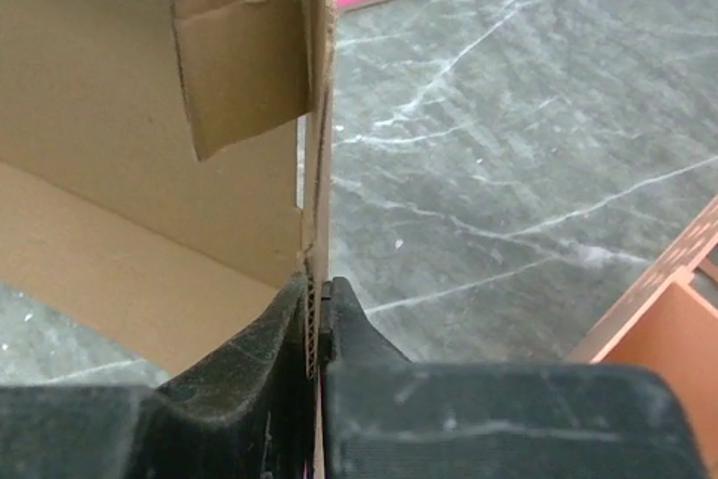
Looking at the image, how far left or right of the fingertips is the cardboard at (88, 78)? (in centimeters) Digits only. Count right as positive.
-9.7
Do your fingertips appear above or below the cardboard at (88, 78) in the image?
below
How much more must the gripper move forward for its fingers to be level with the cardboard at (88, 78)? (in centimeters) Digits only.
10.5
